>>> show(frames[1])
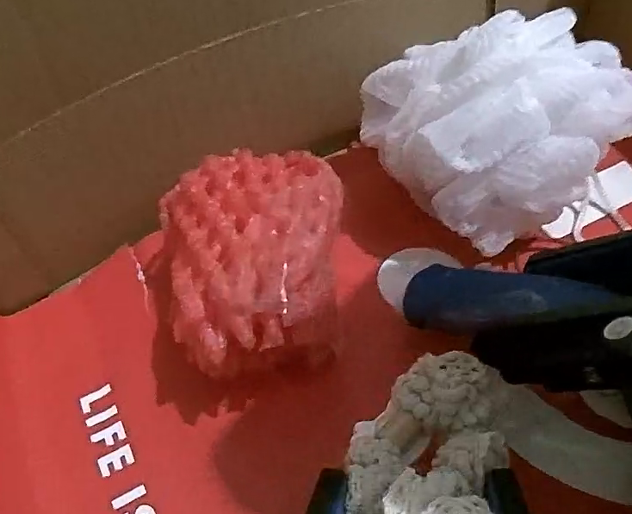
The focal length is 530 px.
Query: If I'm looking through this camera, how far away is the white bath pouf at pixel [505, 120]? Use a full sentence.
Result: The white bath pouf at pixel [505, 120] has a depth from the camera of 0.15 m.
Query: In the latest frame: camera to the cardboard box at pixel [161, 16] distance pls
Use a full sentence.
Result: The depth at the cardboard box at pixel [161, 16] is 0.15 m.
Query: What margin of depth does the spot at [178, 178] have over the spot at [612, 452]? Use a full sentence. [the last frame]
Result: The spot at [178, 178] sits deeper in the scene than the spot at [612, 452], by 0.07 m.
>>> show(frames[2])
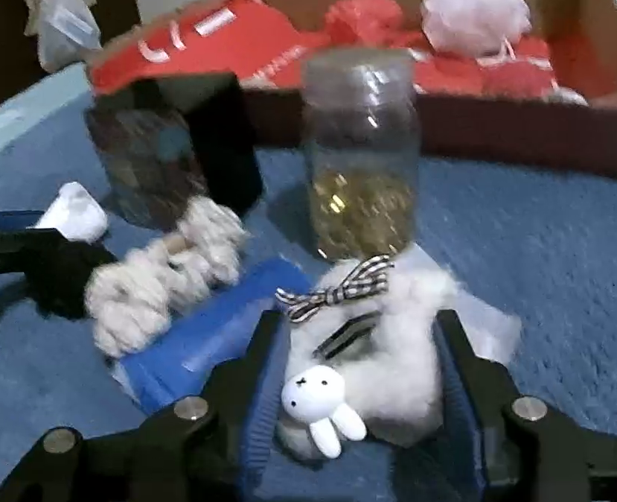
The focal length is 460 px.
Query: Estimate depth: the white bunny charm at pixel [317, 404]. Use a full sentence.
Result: From the lens, the white bunny charm at pixel [317, 404] is about 0.10 m away.
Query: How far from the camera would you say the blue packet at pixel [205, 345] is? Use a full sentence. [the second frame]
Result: Relative to the camera, the blue packet at pixel [205, 345] sits at a depth of 0.14 m.
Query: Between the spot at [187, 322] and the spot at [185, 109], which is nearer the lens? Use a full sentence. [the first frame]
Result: Checking the spot at [185, 109] against the spot at [187, 322], the one with less depth is the spot at [187, 322].
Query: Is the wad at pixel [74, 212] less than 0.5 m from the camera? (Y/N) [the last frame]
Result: Y
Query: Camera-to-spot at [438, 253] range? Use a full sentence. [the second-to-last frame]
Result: From the look of it, the spot at [438, 253] is 0.18 m from the camera.
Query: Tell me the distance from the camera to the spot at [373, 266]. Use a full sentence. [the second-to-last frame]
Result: The distance from the camera to the spot at [373, 266] comes out to 0.18 m.
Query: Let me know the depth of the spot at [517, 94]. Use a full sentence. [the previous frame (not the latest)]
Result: The spot at [517, 94] is at a depth of 0.15 m.
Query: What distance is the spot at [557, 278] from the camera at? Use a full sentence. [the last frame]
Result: The camera sees the spot at [557, 278] at a depth of 0.15 m.
